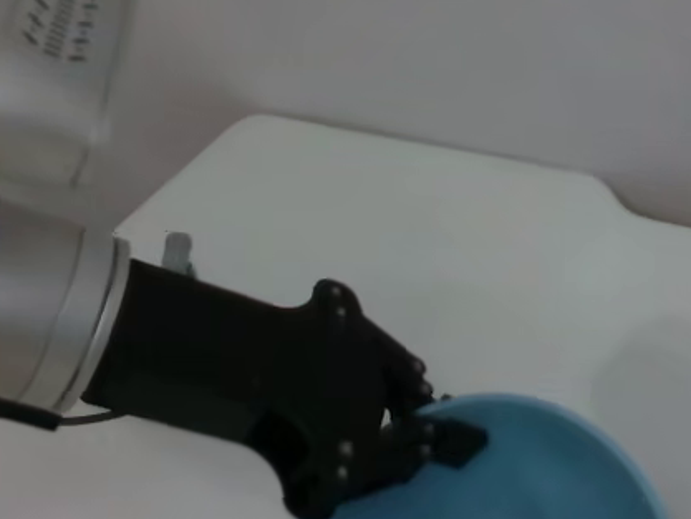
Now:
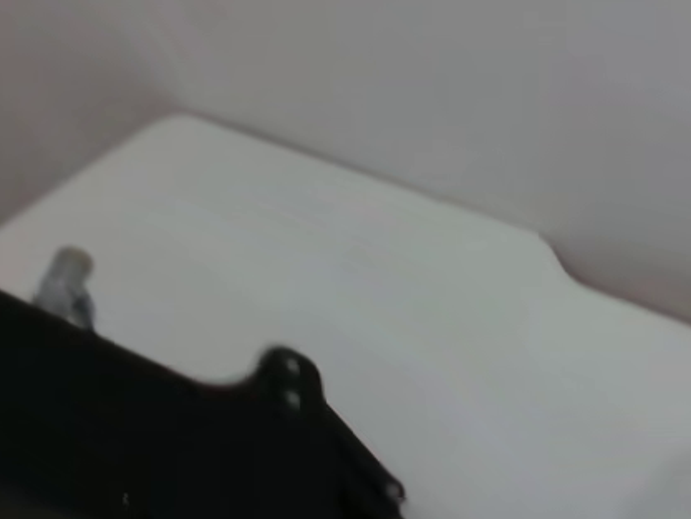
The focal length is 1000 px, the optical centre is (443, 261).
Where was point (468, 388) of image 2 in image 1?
[535, 313]
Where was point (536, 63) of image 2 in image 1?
[561, 2]
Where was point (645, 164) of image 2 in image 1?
[676, 83]
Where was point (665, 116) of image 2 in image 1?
[688, 34]
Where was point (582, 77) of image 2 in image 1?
[606, 8]
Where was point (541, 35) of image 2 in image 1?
out of view
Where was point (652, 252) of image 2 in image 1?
out of view
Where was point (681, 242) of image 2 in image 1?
out of view
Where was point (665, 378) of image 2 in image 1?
out of view
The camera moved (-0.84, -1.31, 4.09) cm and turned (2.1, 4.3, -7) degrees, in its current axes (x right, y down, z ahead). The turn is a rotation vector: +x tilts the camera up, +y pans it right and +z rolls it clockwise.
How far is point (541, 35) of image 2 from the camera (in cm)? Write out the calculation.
In image 1: out of view, so can't triangulate
Depth by eye ≈ 46.5 cm
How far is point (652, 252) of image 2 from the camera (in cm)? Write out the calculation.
In image 1: out of view, so can't triangulate
Depth by eye ≈ 52.9 cm
